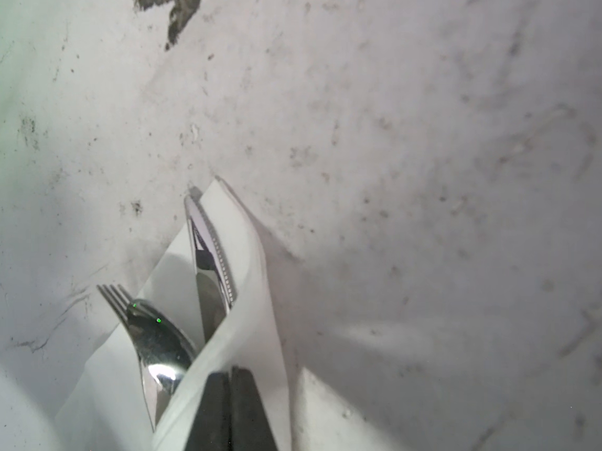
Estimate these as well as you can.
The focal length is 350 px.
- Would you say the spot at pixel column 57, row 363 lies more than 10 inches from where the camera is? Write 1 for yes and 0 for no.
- 0
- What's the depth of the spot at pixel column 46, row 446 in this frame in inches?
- Its depth is about 8.4 inches.
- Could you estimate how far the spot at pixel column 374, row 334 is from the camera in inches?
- It's roughly 3.8 inches from the lens.
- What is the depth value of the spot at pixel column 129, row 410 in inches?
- About 6.0 inches.
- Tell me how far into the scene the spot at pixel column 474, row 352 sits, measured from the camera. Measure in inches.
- Approximately 3.4 inches.
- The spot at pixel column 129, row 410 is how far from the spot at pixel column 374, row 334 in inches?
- My estimate is 4.7 inches.
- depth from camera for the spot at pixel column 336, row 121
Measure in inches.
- Close to 3.5 inches.
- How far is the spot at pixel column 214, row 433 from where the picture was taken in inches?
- It's about 2.9 inches away.
